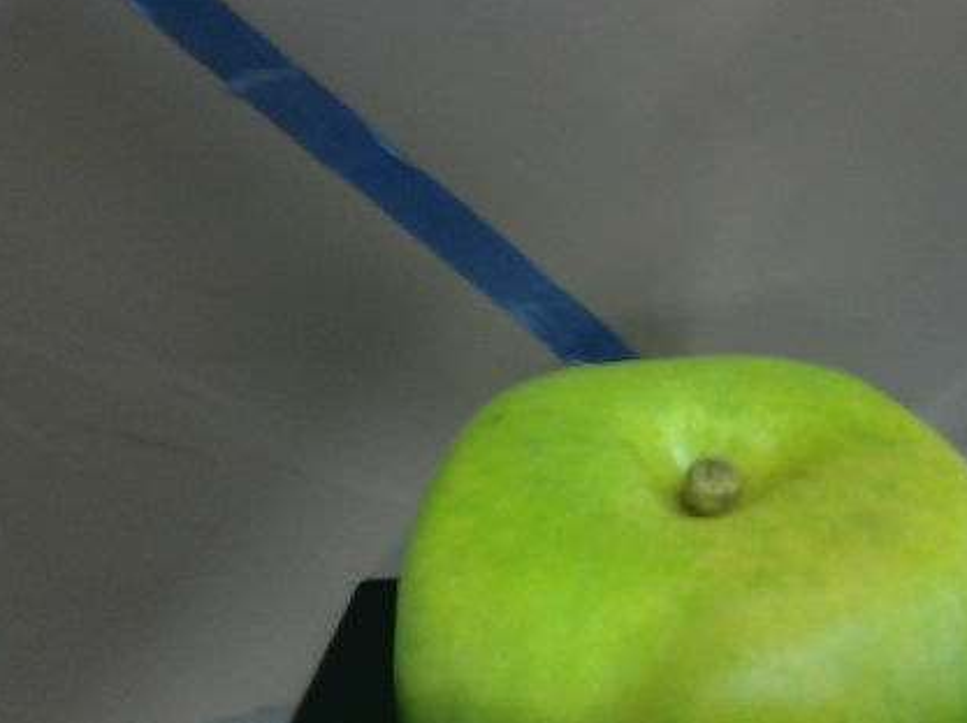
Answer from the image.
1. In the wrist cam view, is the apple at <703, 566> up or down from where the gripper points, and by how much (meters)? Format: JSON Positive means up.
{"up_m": 0.023}
